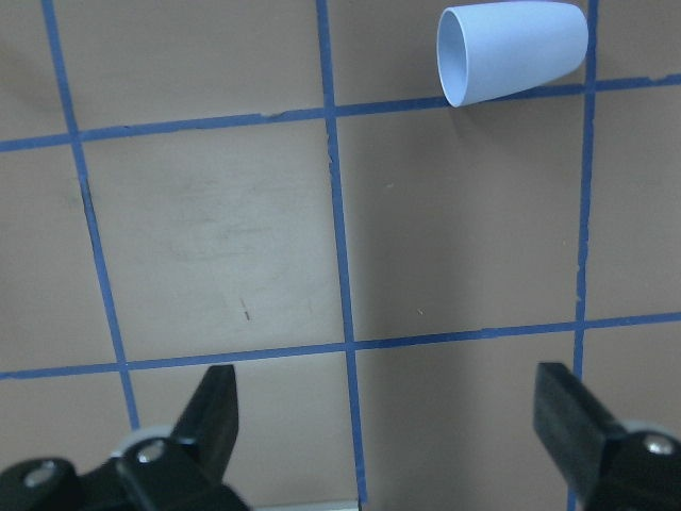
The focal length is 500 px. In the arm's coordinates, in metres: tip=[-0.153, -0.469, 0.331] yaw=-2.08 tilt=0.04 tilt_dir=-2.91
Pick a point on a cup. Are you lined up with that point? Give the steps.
Cup: pixel (502, 48)
Going straight down, the gripper lands at: (359, 213)
Gap right in the picture ≈ 0.113 m
Gap up in the picture ≈ 0.138 m
Picture right, in the arm's axes = (cos(yaw), sin(yaw)) = (cos(-2.08), sin(-2.08)) = (-0.487, -0.873)
Picture up, in the arm's axes = (-sin(yaw), cos(yaw)) = (0.873, -0.487)
Move = gap right × picture right + gap up × picture up = 0.113 × (-0.487, -0.873) + 0.138 × (0.873, -0.487) = (0.065, -0.166) m
Target = tip + move = (-0.153, -0.469) + (0.065, -0.166) = (-0.088, -0.635) m
Distance to move = √(0.065² + (-0.166)²) = 0.178 m
Lined up (within 0.02 m)? 0.178 ≥ 0.02, so no
